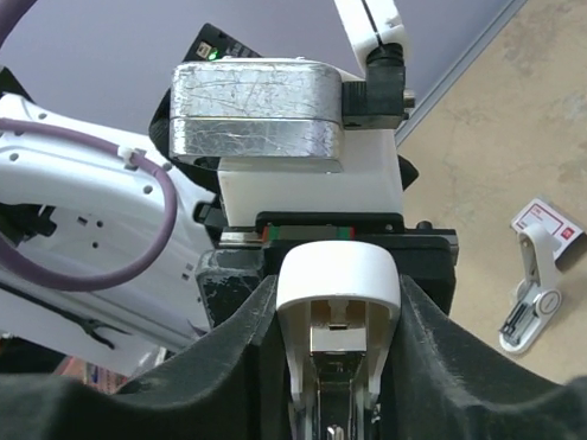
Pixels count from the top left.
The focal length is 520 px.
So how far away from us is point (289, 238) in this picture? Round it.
about 16 centimetres

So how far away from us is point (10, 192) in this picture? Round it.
about 35 centimetres

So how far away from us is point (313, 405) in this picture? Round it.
about 14 centimetres

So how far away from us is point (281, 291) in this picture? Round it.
about 12 centimetres

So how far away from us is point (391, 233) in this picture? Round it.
about 17 centimetres

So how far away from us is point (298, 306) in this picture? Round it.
about 11 centimetres

